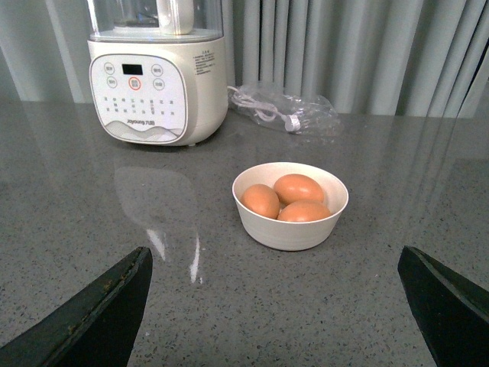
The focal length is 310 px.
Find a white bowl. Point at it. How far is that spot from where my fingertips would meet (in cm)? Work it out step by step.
Where the fingertips would meet: at (269, 255), depth ≈ 10.0 cm
White bowl: at (291, 222), depth ≈ 26.7 cm
Forward = object depth - fingertip depth = 26.7 - 10.0 = 16.7 cm
Right of the fingertips ≈ 3.3 cm
Down from the fingertips ≈ 0.8 cm
Straight-line distance = √(forward² + right² + down²) = √(16.7² + 3.3² + 0.8²) = 17.0 cm
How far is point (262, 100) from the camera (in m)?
0.66
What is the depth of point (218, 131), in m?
0.59
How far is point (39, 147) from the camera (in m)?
0.52
